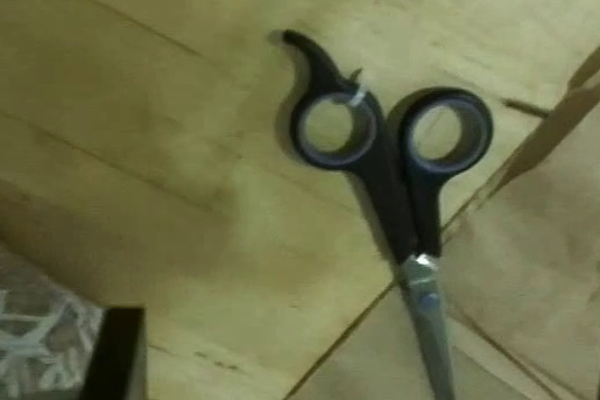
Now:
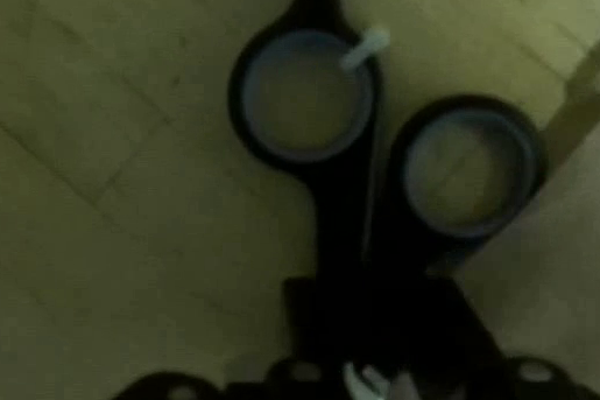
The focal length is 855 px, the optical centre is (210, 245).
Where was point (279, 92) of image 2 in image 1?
[303, 128]
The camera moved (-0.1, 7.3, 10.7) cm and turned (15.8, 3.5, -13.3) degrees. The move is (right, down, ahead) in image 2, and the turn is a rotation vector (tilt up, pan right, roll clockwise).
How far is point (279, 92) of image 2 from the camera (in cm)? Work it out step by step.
Same point in image 1: (303, 128)
Lens distortion: small
Without the rotation = (303, 128) rotated by (-15.8, -3.5, 13.3) degrees = (248, 382)
Disparity in y = 382 − 92 = 290 px
Pixels from centre = 382 − 245 = 137 px
Depth = (focal length × move down − pixels from centre × move ahead) / disparity = (855 × 7.3 − 137 × 10.7) / 290 = (6241.5 − 1465.9) / 290 = 4775.6 / 290 = 16.5 cm
